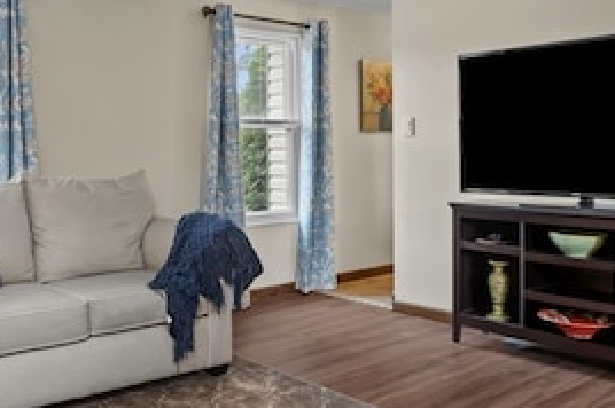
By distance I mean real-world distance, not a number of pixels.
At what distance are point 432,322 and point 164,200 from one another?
191cm

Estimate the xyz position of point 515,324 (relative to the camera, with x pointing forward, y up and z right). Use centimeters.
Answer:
(388, -63, 108)

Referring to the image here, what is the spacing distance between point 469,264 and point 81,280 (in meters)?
2.15

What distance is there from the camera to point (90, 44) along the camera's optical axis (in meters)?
4.22

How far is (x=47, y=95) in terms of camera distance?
403cm

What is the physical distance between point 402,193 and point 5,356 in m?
2.89

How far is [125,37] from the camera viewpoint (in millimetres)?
4387

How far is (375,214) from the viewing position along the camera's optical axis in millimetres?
6089

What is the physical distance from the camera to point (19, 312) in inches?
109

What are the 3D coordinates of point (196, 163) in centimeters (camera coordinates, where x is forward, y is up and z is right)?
(484, 28, -79)

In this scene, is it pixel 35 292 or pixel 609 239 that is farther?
pixel 609 239

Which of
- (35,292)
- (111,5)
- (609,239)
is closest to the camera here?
(35,292)

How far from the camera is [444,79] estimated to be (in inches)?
180

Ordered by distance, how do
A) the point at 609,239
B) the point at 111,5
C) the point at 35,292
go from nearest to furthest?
the point at 35,292 → the point at 609,239 → the point at 111,5

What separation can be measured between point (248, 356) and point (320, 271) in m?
1.79

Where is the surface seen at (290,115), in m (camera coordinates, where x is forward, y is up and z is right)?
(5.52, 0.70, -0.15)

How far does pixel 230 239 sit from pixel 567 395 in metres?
1.66

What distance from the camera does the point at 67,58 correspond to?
162 inches

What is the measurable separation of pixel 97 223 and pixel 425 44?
96.2 inches

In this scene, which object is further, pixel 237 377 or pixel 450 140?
pixel 450 140

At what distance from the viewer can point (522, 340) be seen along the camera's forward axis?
156 inches

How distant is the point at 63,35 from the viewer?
4.08 m

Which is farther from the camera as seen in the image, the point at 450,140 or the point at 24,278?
the point at 450,140
